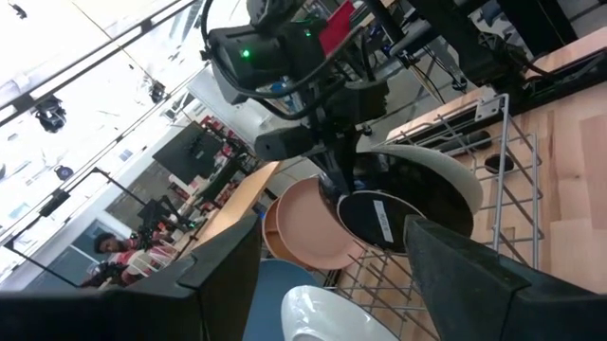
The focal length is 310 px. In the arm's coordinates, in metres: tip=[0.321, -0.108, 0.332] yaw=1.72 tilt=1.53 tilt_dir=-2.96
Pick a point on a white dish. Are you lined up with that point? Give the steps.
White dish: pixel (448, 167)
Going straight down, the gripper lands: below the image
Offset right in the image ≈ 0.073 m
Offset up in the image ≈ 0.254 m
Image right, in the arm's axes = (cos(yaw), sin(yaw)) = (cos(1.72), sin(1.72)) = (-0.149, 0.989)
Image up, in the arm's axes = (-sin(yaw), cos(yaw)) = (-0.989, -0.149)
Move = offset right * image right + offset up * image up = 0.073 * (-0.149, 0.989) + 0.254 * (-0.989, -0.149) = (-0.262, 0.034) m
New position = tip + move = (0.321, -0.108) + (-0.262, 0.034) = (0.059, -0.074) m
Distance to move = sqrt((-0.262)^2 + 0.034^2) = 0.264 m
Lined up (within 0.02 m)? 0.264 >= 0.02, so no
